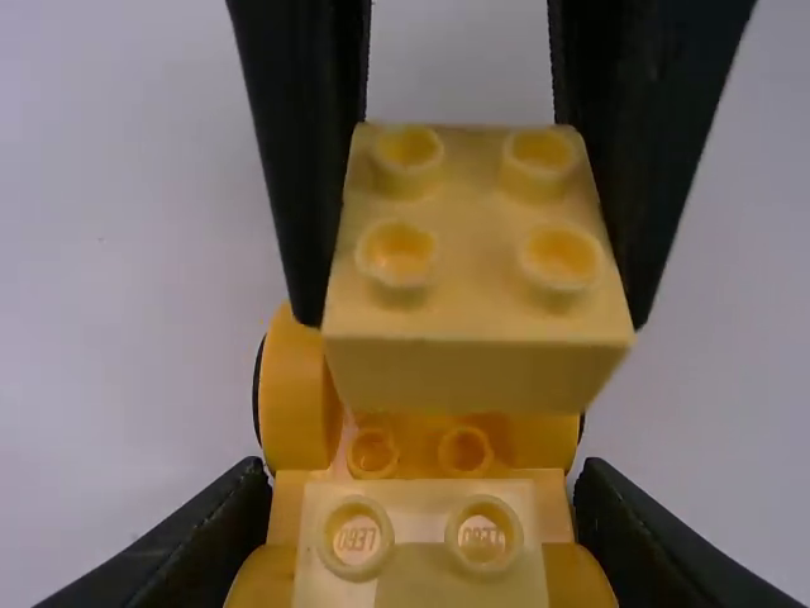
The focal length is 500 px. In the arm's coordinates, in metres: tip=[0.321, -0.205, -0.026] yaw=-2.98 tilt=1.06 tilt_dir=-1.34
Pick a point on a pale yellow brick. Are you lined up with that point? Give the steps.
Pale yellow brick: at (425, 563)
Where the gripper would land if it went straight down: (418, 488)
Offset right in the picture ≈ 0.004 m
Offset up in the picture ≈ -0.016 m
Picture right, in the arm's axes = (cos(yaw), sin(yaw)) = (cos(-2.98), sin(-2.98)) = (-0.987, -0.161)
Picture up, in the arm's axes = (-sin(yaw), cos(yaw)) = (0.161, -0.987)
Move = offset right × picture right + offset up × picture up = 0.004 × (-0.987, -0.161) + (-0.016) × (0.161, -0.987) = (-0.007, 0.015) m
New position = tip + move = (0.321, -0.205) + (-0.007, 0.015) = (0.314, -0.190) m
Length of the move = √((-0.007)² + 0.015²) = 0.017 m
Lined up (within 0.02 m)? 0.017 < 0.02, so yes
